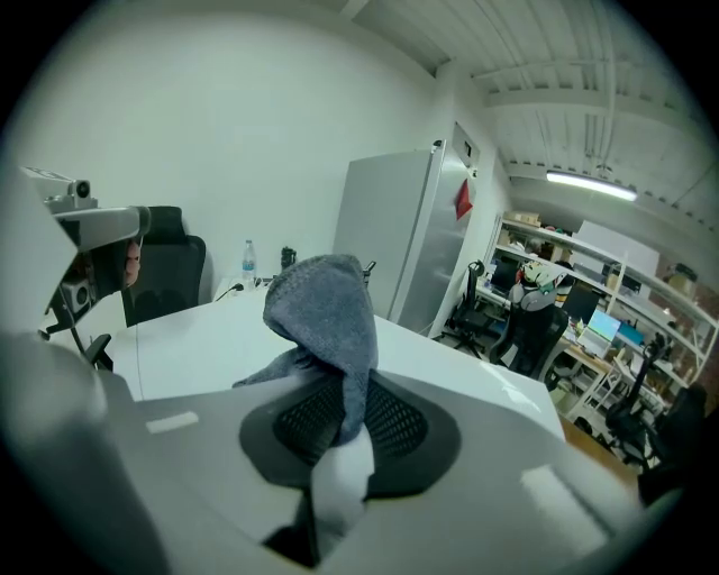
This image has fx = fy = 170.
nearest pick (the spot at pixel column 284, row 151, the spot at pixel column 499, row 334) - the spot at pixel column 284, row 151
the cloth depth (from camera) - 72 mm
